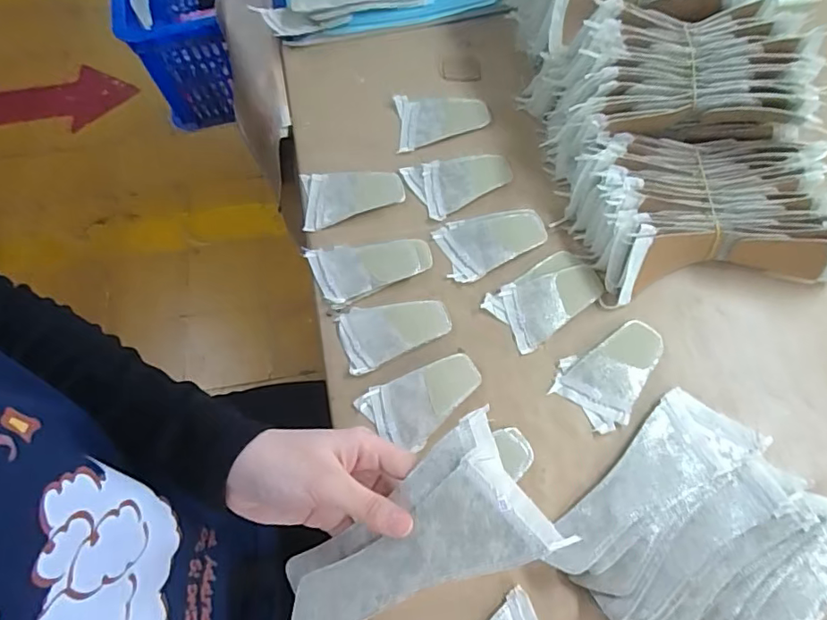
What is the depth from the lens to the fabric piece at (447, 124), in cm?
56.4
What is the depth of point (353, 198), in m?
0.521
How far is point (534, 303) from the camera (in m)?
0.471
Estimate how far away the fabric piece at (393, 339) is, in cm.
46.3
